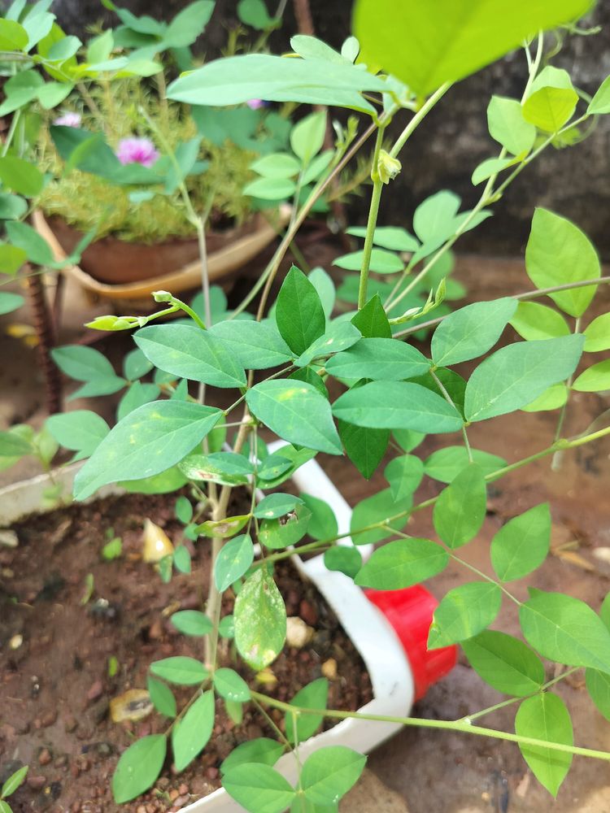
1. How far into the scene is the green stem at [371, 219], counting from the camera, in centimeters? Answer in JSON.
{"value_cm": 30.2}
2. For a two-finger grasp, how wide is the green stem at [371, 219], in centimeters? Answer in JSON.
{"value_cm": 0.3}
